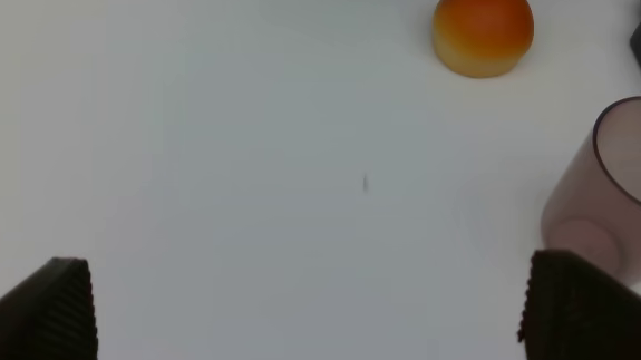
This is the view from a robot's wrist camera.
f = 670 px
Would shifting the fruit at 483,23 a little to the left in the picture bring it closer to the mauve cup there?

no

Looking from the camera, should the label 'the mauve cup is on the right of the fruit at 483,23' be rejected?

no

